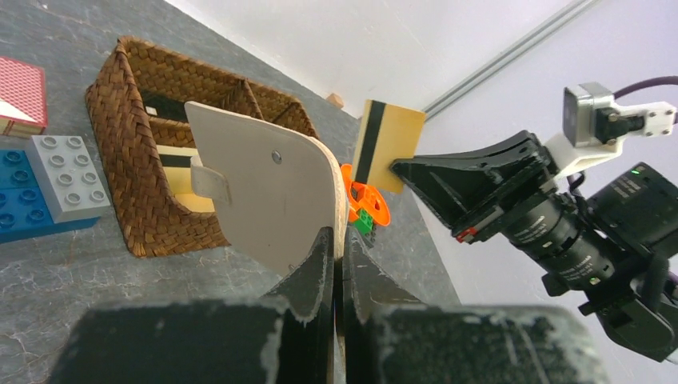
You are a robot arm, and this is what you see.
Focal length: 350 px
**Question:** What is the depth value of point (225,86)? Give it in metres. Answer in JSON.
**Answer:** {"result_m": 0.427}

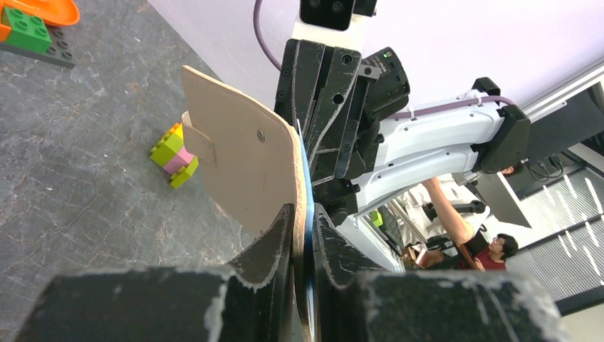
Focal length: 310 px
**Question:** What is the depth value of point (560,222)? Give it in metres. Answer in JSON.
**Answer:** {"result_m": 4.067}

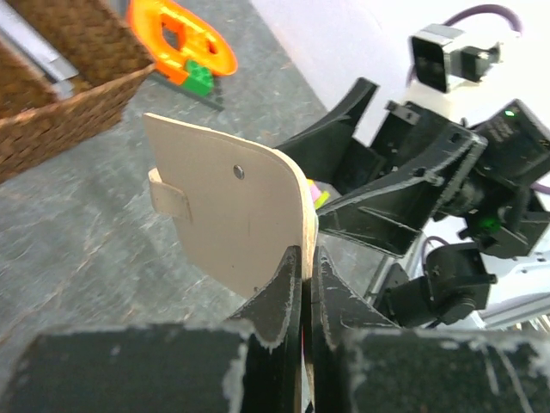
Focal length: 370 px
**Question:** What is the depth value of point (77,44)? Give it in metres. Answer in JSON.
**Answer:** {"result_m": 0.346}

